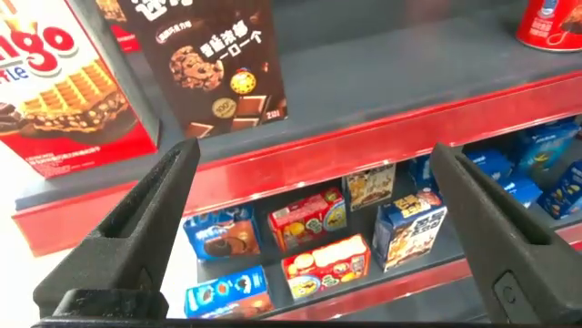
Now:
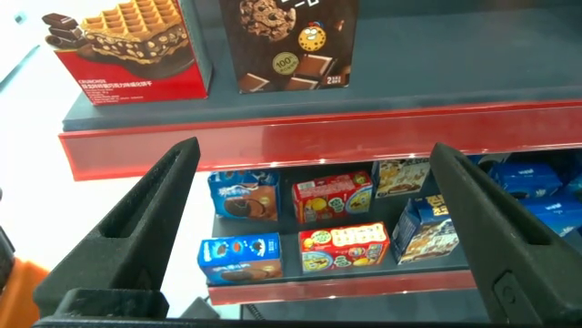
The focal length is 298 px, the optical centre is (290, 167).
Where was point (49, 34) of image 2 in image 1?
out of view
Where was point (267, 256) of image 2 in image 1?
[254, 291]
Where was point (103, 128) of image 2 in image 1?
[58, 200]
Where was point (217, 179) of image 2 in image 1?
[193, 224]
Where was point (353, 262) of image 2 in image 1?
[340, 279]
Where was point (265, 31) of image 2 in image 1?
[199, 83]
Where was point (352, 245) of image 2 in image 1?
[335, 262]
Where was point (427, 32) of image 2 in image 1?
[355, 54]
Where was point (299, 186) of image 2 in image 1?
[274, 214]
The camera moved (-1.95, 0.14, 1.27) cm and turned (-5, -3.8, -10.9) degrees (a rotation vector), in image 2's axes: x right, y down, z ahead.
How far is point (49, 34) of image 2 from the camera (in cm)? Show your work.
Same point in image 1: out of view, so can't triangulate
Estimated depth ≈ 17.4 cm
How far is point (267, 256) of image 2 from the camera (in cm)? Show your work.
Same point in image 1: (254, 291)
Lens distortion: small
Corrected for the turn = (254, 291) rotated by (5, 3.8, 10.9) degrees = (255, 254)
Parallax in x = 255 - 267 = -12 px
Pixels from centre = 255 - 290 = -35 px
Depth = (focal length * move right - pixels from centre * move ahead) / parallax = (298 * (-1.95) - (-35) * 1.27) / (-12) = (-581.1 - (-44.45)) / (-12) = -536.65 / (-12) = 44.7 cm
